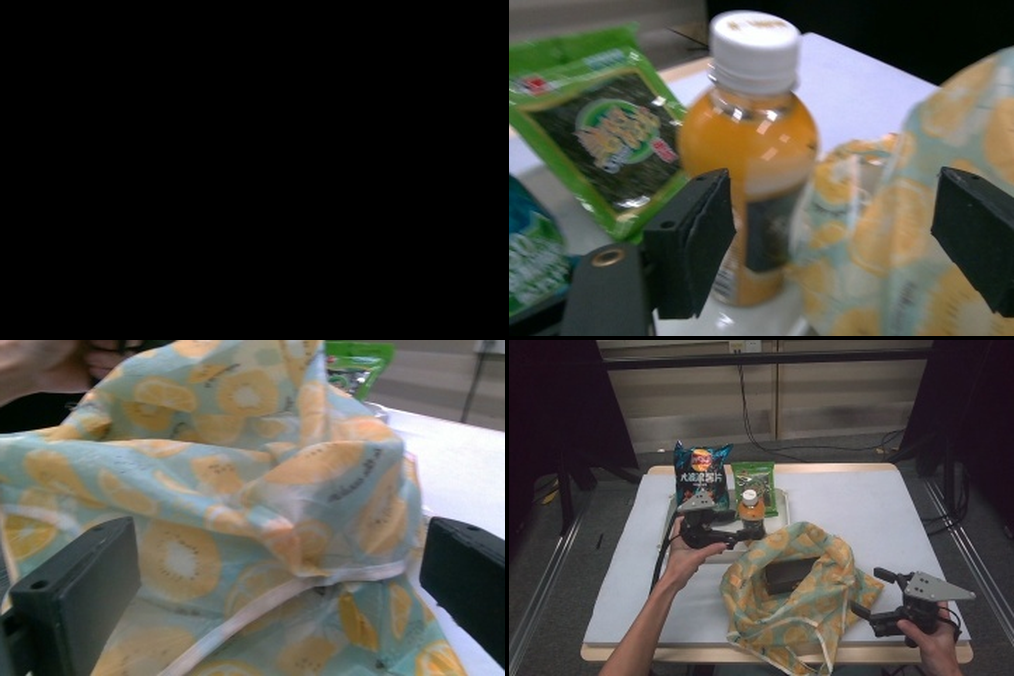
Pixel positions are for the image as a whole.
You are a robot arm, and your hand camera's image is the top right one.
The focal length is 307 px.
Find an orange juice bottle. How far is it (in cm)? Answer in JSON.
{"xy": [747, 150], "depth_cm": 11.9}
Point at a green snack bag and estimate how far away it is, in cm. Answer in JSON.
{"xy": [611, 132], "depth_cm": 22.7}
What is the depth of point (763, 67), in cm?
10.6
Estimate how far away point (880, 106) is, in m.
0.425
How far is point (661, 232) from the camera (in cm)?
6.4
